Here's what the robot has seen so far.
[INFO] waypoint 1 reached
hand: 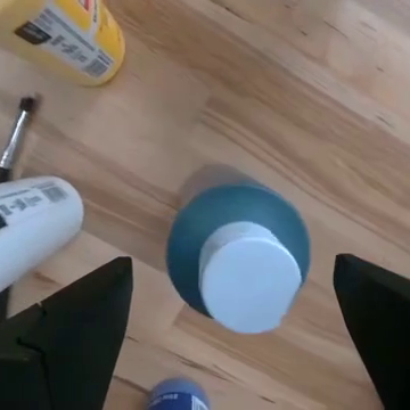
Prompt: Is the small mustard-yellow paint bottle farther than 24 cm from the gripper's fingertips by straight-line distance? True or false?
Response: False.

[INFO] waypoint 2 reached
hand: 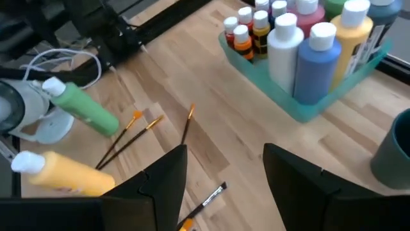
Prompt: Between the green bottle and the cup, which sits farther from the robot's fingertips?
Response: The green bottle.

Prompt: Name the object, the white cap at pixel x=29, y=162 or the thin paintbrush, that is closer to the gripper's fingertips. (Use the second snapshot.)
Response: The white cap.

